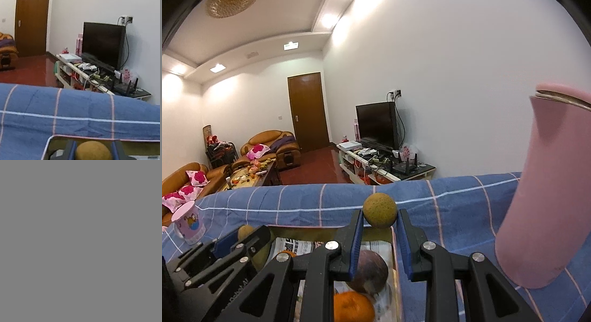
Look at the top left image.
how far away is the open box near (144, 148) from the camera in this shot 7.5 inches from the camera.
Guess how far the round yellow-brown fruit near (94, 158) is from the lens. 3.6 inches, roughly.
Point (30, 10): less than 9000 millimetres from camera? yes
